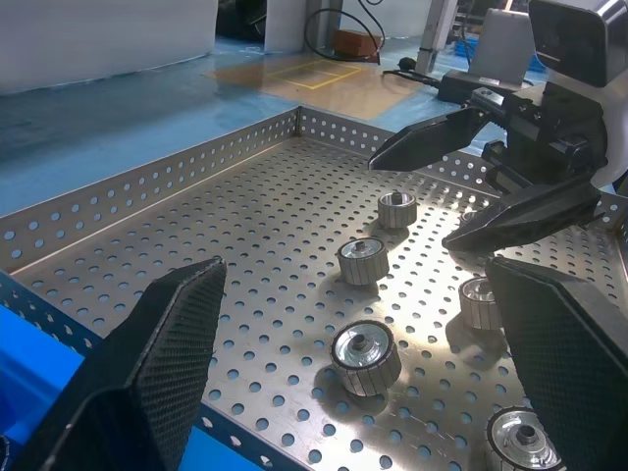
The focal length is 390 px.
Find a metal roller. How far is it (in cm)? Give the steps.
Pixel: (365, 355)
Endpoints: (354, 323), (377, 393)
Span in the image = √((377 - 354)² + (393 - 323)²) = 74 px
Real span ≈ 3.8 cm
Depth = focal length · real span / span in the image = 390 · 3.8 / 74 = 20.0 cm
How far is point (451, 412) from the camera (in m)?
0.202
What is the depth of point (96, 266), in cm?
26.8
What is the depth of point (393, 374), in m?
0.196
